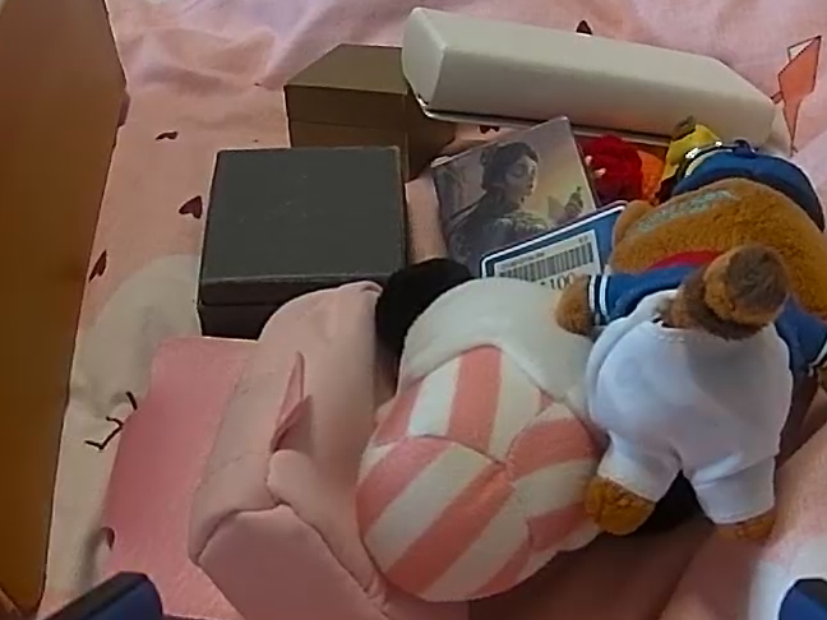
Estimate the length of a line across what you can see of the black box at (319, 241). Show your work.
Physical size ≈ 7.1 cm
Edges: (203, 244), (406, 240)
Apparent size = sqrt((406 - 203)^2 + (244 - 240)^2) = 203 px
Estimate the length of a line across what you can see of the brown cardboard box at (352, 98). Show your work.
Physical size ≈ 7.4 cm
Edges: (289, 82), (454, 125)
Apparent size = sqrt((454 - 289)^2 + (125 - 82)^2) = 171 px
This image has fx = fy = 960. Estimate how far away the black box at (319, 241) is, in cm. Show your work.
Distance = focal length * physical size / apparent size = 960 * 7.1 / 203 = 33.6 cm
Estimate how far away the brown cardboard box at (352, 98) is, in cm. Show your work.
Distance = focal length * physical size / apparent size = 960 * 7.4 / 171 = 41.5 cm
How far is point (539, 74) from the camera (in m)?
0.360
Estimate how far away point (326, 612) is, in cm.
23.4
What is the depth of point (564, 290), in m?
0.260
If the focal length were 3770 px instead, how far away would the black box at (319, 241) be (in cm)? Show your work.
Distance = focal length * physical size / apparent size = 3770 * 7.1 / 203 = 131.9 cm
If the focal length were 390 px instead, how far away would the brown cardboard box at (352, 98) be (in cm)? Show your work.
Distance = focal length * physical size / apparent size = 390 * 7.4 / 171 = 16.9 cm
